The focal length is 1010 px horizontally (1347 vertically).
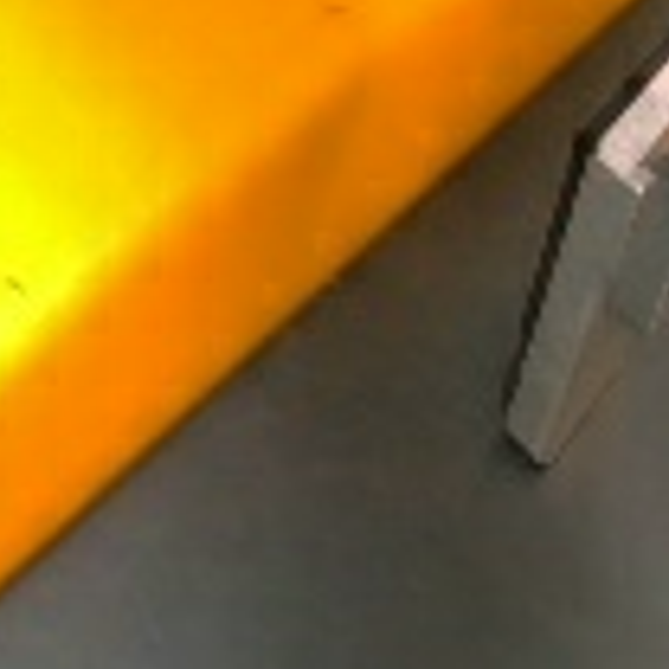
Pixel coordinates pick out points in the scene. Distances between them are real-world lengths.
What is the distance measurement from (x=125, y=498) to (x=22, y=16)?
47mm

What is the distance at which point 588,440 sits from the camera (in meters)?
0.134

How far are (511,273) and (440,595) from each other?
0.039 meters

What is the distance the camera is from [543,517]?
0.424 feet

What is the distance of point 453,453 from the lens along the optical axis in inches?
5.22

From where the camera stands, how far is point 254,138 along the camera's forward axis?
0.373 ft

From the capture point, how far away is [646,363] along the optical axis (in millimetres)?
140

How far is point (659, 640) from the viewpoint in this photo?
12.3 cm

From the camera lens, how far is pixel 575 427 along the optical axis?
12.7 cm

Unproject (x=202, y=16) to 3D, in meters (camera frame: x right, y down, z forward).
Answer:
(-0.016, -0.029, 0.120)

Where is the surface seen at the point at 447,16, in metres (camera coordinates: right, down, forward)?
(0.014, -0.030, 0.128)

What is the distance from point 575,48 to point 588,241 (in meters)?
0.053

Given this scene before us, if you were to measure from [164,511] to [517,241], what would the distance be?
0.193ft

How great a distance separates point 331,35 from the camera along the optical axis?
0.392 feet

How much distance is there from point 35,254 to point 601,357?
0.069 m

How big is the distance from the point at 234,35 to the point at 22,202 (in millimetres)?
30

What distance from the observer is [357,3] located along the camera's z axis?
12.2 centimetres

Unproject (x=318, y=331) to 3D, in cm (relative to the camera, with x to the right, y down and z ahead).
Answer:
(-0.2, 0.0, 14.0)
